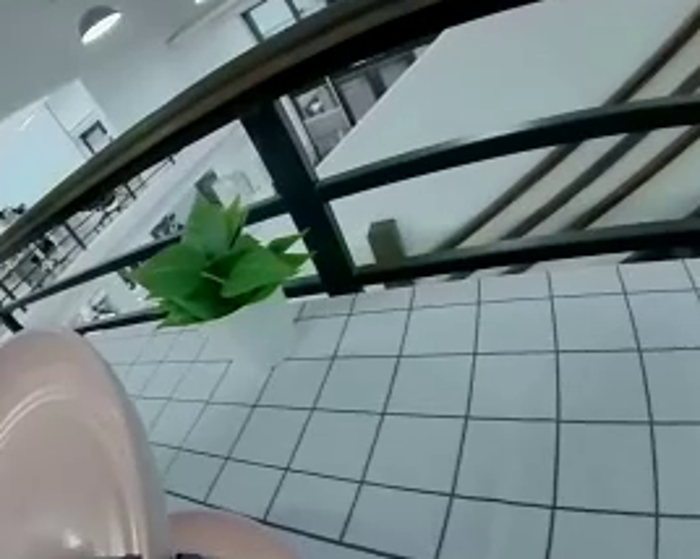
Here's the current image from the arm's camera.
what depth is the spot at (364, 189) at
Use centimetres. 63.7 centimeters
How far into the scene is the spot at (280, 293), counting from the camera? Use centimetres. 40.9 centimeters
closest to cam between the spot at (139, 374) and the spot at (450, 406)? The spot at (450, 406)
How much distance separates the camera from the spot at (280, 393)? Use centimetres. 39.6 centimeters
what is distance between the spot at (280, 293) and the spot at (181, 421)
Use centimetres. 18.8 centimeters
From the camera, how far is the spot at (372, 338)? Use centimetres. 42.3 centimeters
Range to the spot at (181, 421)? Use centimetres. 40.1 centimeters
